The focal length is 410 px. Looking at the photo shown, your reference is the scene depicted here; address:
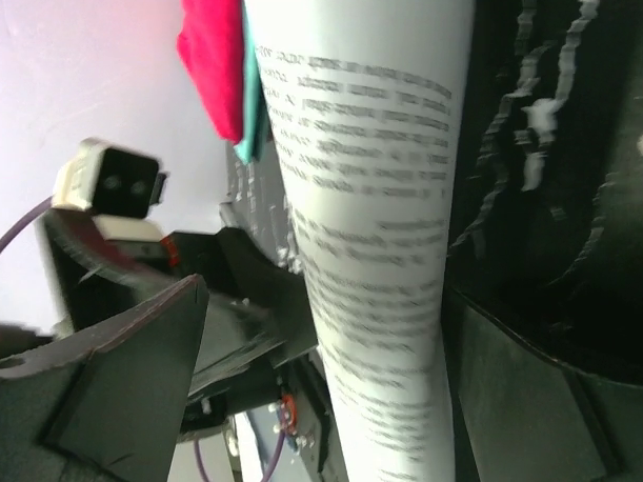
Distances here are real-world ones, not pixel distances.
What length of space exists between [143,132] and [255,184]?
0.690ft

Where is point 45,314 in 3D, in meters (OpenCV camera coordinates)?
(-0.402, 0.107, 0.599)

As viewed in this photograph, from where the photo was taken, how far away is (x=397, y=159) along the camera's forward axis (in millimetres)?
102

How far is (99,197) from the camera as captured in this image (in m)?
0.241

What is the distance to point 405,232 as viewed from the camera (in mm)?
110

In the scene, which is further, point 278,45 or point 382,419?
point 382,419

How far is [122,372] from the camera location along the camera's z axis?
0.089m

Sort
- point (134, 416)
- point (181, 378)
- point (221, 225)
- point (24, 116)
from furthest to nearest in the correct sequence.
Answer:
point (221, 225) → point (24, 116) → point (181, 378) → point (134, 416)

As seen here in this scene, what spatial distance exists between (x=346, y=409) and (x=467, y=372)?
0.044 m

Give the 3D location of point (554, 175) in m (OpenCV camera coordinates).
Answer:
(0.066, -0.019, 0.115)

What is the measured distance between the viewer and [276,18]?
95mm

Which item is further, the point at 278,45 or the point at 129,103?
the point at 129,103

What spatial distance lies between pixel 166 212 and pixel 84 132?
14.5cm

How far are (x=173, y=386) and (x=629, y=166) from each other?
0.431 ft

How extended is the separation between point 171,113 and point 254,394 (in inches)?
14.53

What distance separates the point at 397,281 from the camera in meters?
0.116

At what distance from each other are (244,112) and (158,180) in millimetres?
129

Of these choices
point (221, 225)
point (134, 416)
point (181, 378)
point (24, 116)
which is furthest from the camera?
point (221, 225)

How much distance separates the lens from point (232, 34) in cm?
31.8

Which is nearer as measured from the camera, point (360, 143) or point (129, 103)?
point (360, 143)

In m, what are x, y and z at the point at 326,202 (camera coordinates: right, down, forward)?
(0.001, -0.010, 0.110)

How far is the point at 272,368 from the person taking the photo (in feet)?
1.243

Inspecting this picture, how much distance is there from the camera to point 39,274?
0.569m
